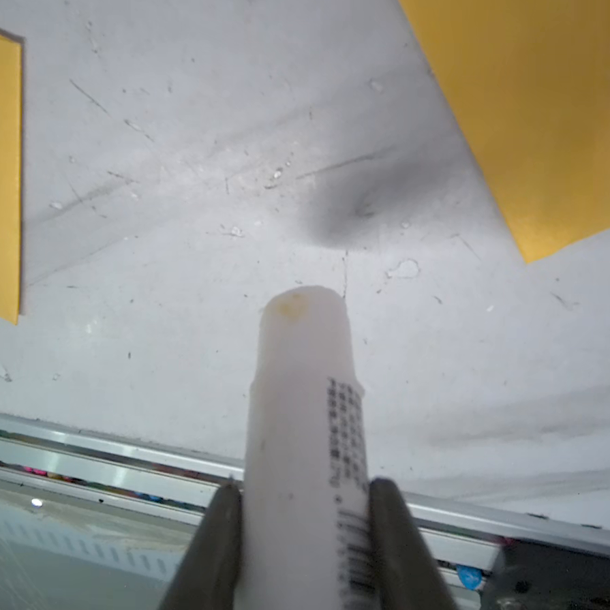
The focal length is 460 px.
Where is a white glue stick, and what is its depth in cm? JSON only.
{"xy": [307, 598], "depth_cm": 6.6}
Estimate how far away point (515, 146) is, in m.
0.117
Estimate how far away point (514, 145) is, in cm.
11.7
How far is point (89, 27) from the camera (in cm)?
12.4
